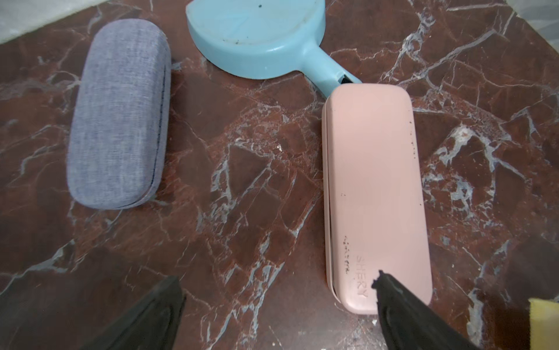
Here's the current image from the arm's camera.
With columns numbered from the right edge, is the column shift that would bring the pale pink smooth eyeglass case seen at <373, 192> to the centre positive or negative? positive
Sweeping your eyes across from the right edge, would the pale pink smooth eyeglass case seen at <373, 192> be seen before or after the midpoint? before
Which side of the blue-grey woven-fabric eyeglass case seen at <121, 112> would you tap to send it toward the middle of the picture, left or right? left
